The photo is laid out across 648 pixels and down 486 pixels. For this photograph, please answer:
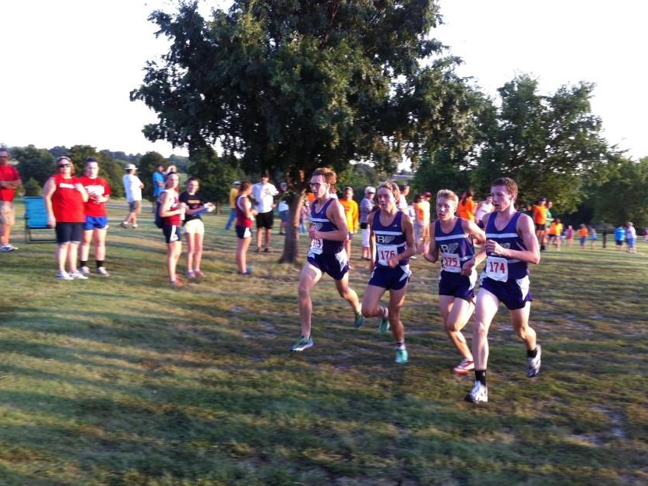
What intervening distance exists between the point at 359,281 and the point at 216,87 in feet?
16.4

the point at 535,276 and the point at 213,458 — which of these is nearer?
the point at 213,458

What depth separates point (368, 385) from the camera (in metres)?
5.66

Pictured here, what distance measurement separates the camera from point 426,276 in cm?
1376

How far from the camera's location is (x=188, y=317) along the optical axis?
8.22m

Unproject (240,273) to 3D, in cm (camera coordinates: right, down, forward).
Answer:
(-177, 65, 1211)

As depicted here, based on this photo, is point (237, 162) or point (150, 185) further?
point (150, 185)

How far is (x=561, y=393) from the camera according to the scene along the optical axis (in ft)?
18.3

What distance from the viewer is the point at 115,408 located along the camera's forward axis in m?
4.84

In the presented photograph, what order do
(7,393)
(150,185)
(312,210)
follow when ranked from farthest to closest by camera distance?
(150,185), (312,210), (7,393)

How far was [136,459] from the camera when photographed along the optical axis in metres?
3.94

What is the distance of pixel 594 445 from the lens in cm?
439

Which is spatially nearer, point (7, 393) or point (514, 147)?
point (7, 393)

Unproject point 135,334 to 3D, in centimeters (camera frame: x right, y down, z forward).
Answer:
(-233, 113, 708)

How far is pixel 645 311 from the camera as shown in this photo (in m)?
10.1

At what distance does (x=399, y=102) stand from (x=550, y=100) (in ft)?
77.3

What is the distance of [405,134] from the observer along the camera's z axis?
13320 millimetres

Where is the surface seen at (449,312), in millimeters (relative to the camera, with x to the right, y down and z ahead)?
(1312, 728, 5974)

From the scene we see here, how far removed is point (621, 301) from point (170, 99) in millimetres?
9984

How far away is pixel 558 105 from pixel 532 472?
3209 centimetres

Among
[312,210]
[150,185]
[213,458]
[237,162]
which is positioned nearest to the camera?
[213,458]

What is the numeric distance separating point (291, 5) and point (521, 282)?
8.64m

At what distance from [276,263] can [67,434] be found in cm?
980
